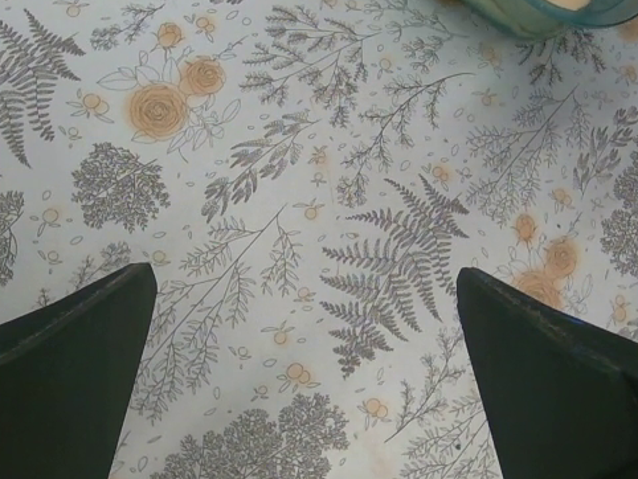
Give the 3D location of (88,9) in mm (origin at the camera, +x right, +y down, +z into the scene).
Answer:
(-160, -159, 348)

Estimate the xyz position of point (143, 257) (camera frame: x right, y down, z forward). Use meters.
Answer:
(-0.114, 0.011, 0.336)

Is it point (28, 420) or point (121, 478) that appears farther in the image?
point (121, 478)

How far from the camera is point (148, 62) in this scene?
0.353 m

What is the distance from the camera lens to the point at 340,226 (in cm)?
37.3

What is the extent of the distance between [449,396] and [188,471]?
18.4 centimetres

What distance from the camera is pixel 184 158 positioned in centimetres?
35.1

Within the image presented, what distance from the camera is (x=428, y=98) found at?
0.405 m

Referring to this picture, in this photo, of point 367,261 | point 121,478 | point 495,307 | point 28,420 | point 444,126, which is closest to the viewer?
point 28,420

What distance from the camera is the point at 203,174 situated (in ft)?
1.158

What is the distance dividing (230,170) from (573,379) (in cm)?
29.9

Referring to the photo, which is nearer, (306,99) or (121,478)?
(121,478)

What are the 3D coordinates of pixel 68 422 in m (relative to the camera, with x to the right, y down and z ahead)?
(-0.048, 0.035, 0.099)

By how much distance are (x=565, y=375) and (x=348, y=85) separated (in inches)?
13.05

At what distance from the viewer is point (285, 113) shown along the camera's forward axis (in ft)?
1.226

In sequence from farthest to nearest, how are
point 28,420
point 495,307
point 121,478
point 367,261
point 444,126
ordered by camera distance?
point 444,126 > point 367,261 > point 121,478 > point 495,307 > point 28,420

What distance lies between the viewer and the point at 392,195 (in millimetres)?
386

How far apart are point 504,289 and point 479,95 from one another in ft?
1.089

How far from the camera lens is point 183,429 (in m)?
0.328

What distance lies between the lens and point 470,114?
413mm

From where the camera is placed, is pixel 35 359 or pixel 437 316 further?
pixel 437 316

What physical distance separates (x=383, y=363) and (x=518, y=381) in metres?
0.264

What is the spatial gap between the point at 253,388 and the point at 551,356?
0.273 meters
